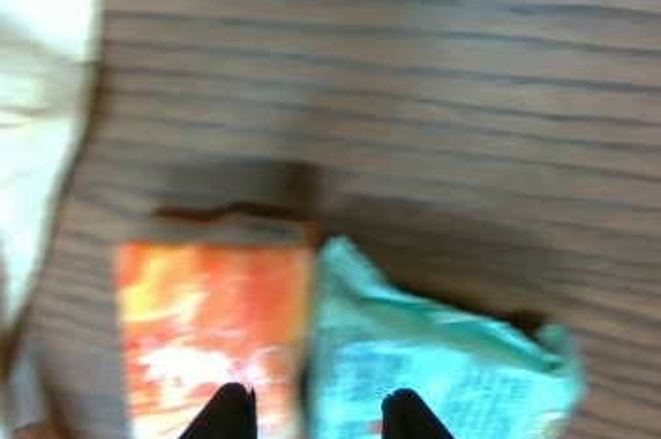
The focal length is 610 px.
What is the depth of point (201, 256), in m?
0.16
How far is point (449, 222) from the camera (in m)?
0.18
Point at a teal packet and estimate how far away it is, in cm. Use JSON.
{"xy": [500, 381], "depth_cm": 15.8}
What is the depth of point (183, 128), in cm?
17.8
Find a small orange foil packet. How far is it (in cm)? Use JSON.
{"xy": [215, 274], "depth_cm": 15.8}
